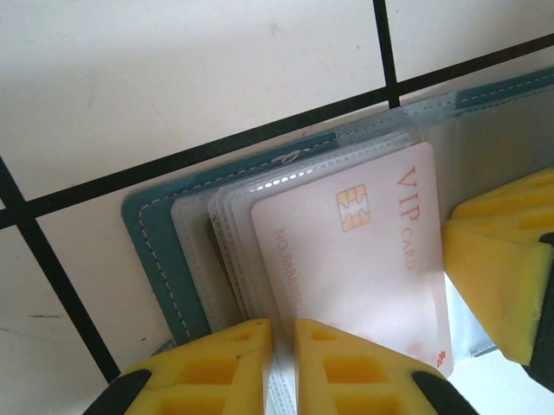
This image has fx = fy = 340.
How far does point x=454, y=383 sit from point x=446, y=367?
a. 0.5 in
b. 1.5 in
c. 0.9 in
b
Camera-to-point x=20, y=316 range?
a. 3.1 in
b. 1.5 in
a
Point x=454, y=383 and point x=245, y=264: which one is nearer to the camera?
a. point x=454, y=383
b. point x=245, y=264
b
From the camera, how far is point x=136, y=277?
a. 4.9 in
b. 3.4 in
b
dist point x=20, y=316 to point x=491, y=132?
a. 12.0 in
b. 5.7 in
b
What's nearer the camera in this picture, point x=446, y=367 or point x=493, y=326?
a. point x=446, y=367
b. point x=493, y=326
b
How much distance separates the camera from point x=491, y=132?
a. 3.0 in
b. 4.4 in
b
